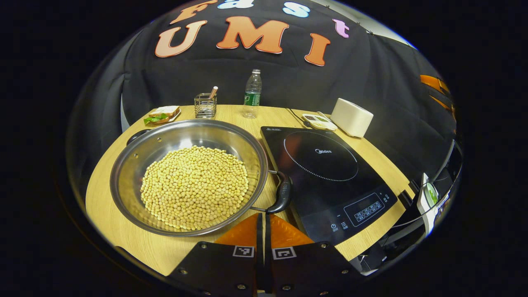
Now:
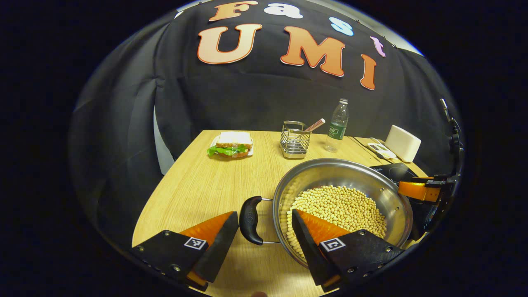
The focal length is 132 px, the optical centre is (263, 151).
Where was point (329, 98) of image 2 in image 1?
[266, 73]
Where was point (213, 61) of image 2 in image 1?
[165, 55]
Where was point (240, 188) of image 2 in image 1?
hidden
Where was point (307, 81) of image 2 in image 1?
[242, 60]
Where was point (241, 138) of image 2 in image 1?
[168, 110]
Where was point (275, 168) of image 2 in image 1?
hidden
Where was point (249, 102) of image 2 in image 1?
[191, 84]
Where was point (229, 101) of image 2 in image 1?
[175, 84]
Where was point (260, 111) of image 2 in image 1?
[199, 90]
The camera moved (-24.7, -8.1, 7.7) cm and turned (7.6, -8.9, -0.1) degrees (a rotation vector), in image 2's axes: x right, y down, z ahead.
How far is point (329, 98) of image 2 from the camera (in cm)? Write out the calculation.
In image 1: (266, 73)
Lens distortion: too large to triangulate
Depth by eye ≈ 60.8 cm
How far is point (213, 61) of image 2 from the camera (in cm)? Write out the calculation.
In image 1: (165, 55)
Lens distortion: too large to triangulate
Depth by eye ≈ 46.1 cm
